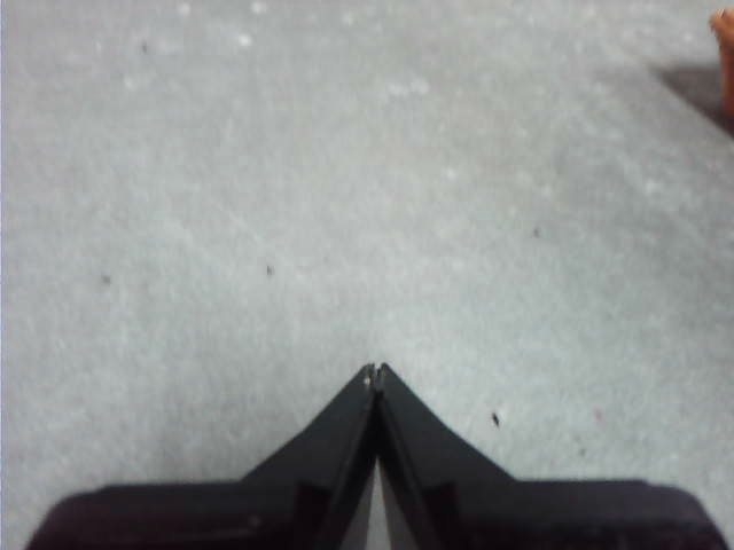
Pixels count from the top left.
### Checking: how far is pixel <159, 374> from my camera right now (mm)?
206mm, roughly.

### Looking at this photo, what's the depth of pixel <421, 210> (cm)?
Estimated at 29.1cm.

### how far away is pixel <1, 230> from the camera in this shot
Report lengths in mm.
Its depth is about 253mm.

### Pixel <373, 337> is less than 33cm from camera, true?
Yes.

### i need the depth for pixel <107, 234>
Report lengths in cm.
Depth: 25.7cm.

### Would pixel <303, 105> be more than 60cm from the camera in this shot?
No.

